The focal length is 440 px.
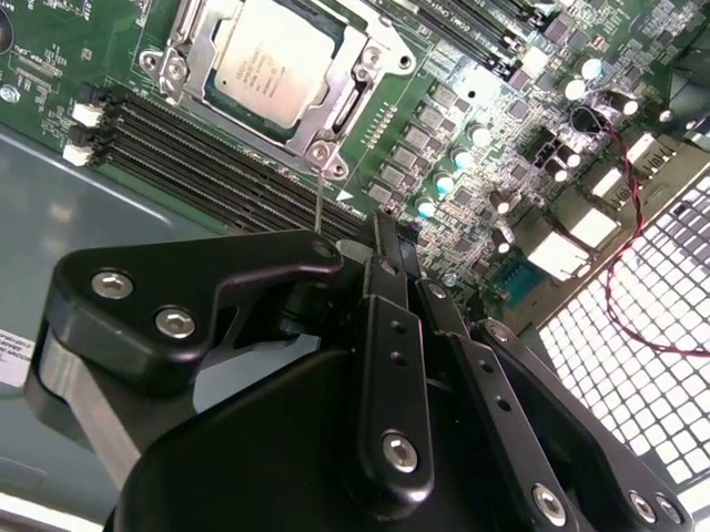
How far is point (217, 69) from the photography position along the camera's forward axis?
0.599 ft

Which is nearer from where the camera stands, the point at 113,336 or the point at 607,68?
the point at 113,336

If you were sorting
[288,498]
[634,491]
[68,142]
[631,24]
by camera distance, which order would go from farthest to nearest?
[68,142], [631,24], [634,491], [288,498]

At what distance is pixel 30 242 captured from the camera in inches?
9.14

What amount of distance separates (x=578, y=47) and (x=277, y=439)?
192 millimetres

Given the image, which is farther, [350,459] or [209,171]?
[209,171]

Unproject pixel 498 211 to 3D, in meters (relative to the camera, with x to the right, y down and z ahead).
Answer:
(0.067, -0.025, 0.204)

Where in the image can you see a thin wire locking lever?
(321, 188)

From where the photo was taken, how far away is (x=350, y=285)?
11.4 centimetres

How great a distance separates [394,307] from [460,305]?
15.7 cm

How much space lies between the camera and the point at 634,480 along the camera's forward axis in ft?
0.271

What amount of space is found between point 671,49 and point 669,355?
12.5 cm

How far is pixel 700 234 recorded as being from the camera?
0.156m

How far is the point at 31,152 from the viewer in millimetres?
205

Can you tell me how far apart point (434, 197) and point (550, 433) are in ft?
0.452

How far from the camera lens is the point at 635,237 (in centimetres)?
18.0

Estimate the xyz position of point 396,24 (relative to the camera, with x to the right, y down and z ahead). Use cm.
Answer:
(1.7, -9.7, 17.7)

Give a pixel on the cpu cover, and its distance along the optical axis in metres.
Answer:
(345, 98), 0.187 metres

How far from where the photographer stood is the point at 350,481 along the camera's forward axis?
62mm
